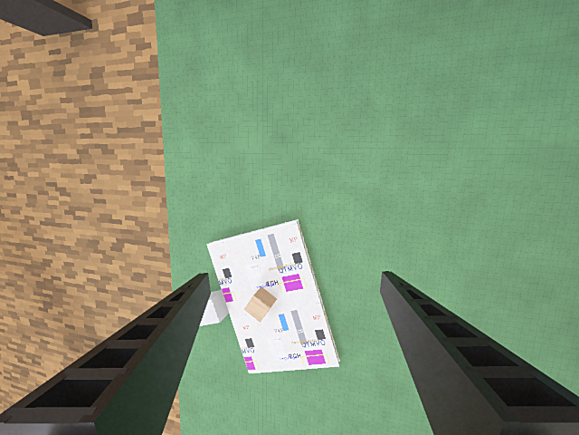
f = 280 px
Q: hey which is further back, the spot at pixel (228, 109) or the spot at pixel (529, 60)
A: The spot at pixel (228, 109), it's more distant.
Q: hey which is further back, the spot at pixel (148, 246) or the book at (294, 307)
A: The spot at pixel (148, 246), it's more distant.
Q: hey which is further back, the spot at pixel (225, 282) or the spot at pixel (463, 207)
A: The spot at pixel (225, 282), it's more distant.
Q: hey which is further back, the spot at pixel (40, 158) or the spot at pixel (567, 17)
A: The spot at pixel (40, 158), it's more distant.
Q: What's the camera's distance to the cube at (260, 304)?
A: 43.7 centimetres or so.
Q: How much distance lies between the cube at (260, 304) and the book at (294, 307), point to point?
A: 5.9 centimetres or so.
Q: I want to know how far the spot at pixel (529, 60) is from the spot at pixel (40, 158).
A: Looks like 194.0 centimetres.
